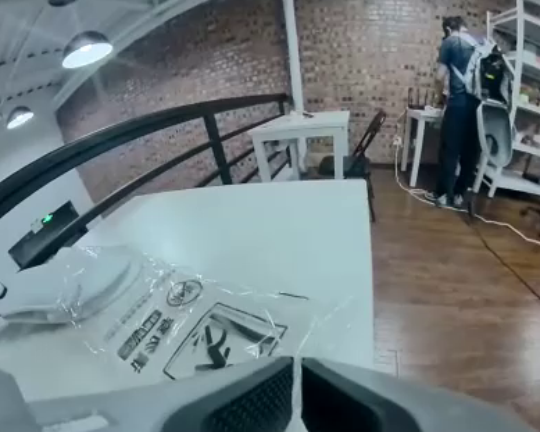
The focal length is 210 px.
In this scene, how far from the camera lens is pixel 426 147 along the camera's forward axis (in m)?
2.107

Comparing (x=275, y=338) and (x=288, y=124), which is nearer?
(x=275, y=338)

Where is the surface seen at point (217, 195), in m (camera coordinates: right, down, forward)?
(-0.104, -0.042, 0.418)

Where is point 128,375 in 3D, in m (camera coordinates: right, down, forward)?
(-0.129, 0.130, 0.134)

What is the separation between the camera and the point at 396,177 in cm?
216.6

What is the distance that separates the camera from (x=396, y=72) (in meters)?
1.905

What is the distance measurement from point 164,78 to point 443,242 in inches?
146.94

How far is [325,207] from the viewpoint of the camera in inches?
11.51

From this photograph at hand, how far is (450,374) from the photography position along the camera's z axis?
0.507 meters

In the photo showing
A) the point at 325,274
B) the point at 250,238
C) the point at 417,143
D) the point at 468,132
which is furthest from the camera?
the point at 417,143

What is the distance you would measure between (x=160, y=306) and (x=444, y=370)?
103.6cm

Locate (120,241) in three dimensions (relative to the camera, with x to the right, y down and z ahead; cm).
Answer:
(-28.7, 3.8, 36.3)

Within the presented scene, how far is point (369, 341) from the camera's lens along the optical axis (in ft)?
0.398

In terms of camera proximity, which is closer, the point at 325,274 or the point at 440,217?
the point at 325,274

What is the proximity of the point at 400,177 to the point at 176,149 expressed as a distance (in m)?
3.133

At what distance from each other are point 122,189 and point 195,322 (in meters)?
0.800

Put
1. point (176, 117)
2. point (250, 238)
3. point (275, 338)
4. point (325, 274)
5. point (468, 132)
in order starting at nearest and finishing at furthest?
point (275, 338) → point (325, 274) → point (250, 238) → point (176, 117) → point (468, 132)

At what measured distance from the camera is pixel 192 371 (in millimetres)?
136

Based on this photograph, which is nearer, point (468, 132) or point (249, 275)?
point (249, 275)

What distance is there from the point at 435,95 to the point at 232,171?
2.733 m

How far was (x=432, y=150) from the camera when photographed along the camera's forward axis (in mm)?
2089

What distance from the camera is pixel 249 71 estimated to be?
241.1cm

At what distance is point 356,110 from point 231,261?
262.7cm
